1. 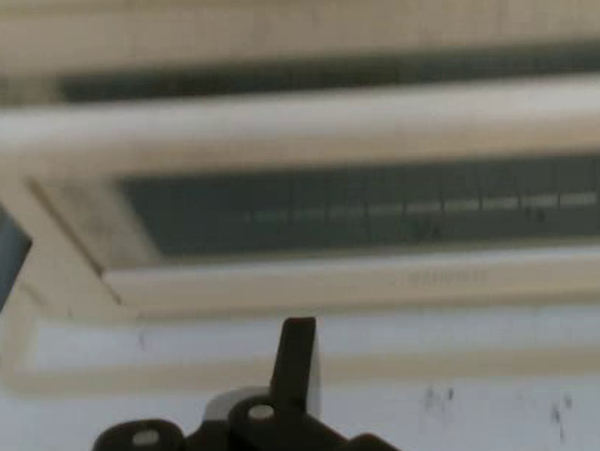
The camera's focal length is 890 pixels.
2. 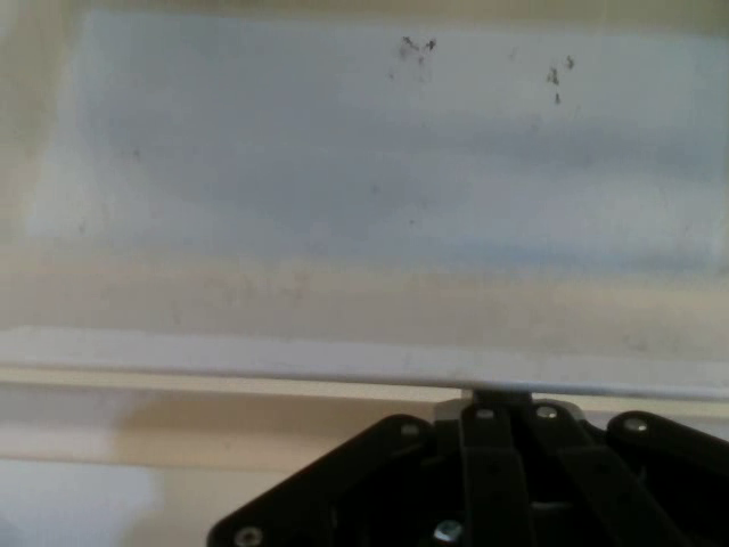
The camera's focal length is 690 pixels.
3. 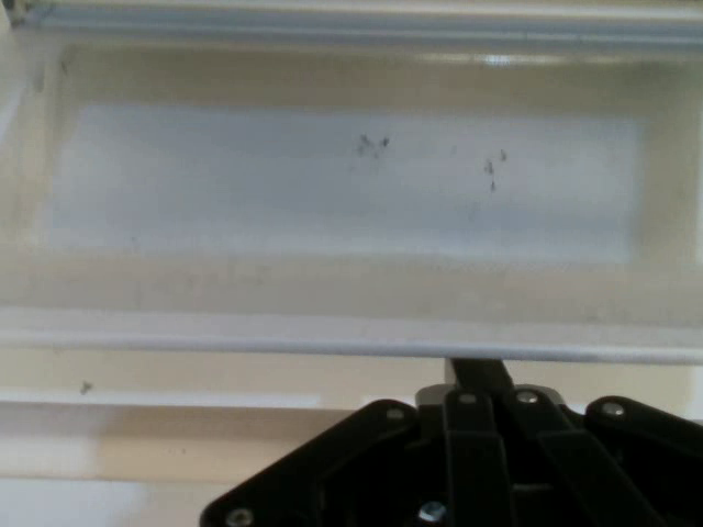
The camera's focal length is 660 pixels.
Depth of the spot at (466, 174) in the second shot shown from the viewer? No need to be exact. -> 30 centimeters.
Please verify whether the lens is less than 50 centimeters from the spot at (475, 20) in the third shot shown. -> Yes.
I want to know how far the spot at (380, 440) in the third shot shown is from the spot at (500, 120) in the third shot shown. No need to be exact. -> 27 centimeters.
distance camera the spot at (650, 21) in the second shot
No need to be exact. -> 32 centimeters.
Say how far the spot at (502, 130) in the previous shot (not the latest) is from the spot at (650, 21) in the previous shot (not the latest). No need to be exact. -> 9 centimeters.
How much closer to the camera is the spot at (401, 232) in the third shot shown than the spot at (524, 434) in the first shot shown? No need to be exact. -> 14 centimeters.
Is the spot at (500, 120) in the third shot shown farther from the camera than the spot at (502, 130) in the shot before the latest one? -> Yes.
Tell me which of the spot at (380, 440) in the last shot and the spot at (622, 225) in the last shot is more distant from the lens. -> The spot at (622, 225) in the last shot.
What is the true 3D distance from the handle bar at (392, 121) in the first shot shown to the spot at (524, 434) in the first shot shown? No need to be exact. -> 26 centimeters.
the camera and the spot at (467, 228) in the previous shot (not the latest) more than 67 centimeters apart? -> No.
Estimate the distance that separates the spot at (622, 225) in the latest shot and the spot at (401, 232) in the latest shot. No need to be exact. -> 12 centimeters.
